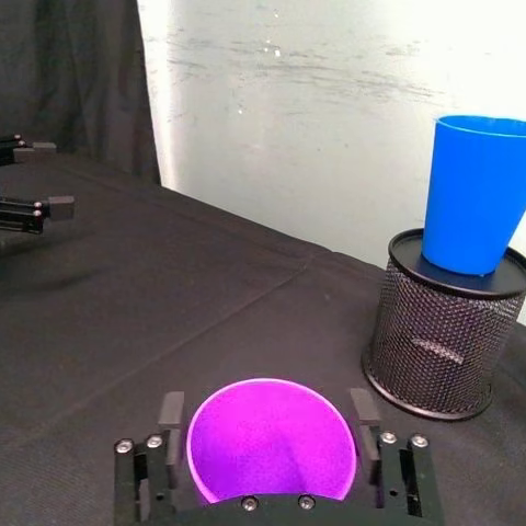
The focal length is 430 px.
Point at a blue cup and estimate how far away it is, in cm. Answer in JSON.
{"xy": [491, 161], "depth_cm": 20.9}
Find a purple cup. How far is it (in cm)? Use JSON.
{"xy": [266, 435], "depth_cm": 16.8}
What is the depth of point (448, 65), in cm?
60.0
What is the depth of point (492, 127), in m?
0.253
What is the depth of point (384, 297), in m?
0.277
